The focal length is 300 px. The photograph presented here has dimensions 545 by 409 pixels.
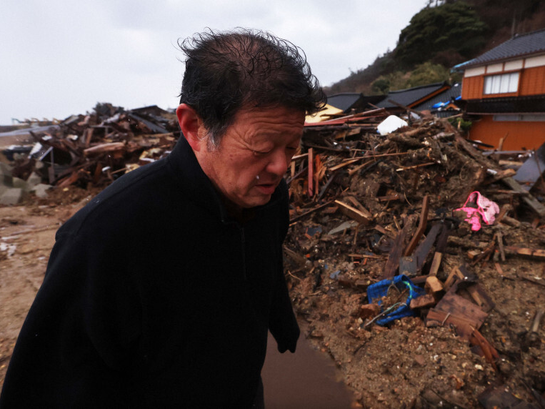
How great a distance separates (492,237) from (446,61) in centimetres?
3980

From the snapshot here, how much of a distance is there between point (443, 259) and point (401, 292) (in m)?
0.84

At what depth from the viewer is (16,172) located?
10.8 m

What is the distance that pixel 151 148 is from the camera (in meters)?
11.6

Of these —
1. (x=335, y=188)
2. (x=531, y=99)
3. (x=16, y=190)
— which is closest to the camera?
(x=335, y=188)

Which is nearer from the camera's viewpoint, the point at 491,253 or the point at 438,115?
the point at 491,253

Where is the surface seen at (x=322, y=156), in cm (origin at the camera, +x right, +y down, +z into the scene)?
(116, -111, 709)

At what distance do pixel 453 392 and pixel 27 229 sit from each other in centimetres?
894

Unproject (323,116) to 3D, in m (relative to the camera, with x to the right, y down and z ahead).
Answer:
(1.56, -2.65, 9.21)

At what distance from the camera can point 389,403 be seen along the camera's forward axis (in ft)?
9.46

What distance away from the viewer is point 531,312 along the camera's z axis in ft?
11.2

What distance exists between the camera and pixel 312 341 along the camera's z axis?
3.92 meters

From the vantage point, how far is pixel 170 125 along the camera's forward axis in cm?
1610

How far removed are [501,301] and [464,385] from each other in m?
1.37

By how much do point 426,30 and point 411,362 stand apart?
45458 mm

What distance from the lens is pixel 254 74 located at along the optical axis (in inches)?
41.0

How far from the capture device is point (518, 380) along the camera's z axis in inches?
110

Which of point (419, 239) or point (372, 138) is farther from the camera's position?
point (372, 138)

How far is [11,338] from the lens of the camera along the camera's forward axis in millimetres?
3749

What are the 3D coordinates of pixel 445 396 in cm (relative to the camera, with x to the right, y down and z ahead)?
(156, 173, 274)

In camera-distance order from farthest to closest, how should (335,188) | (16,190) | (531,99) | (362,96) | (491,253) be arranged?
(362,96), (531,99), (16,190), (335,188), (491,253)

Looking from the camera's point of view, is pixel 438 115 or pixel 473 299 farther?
pixel 438 115

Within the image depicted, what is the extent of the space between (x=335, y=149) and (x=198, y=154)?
6.17 meters
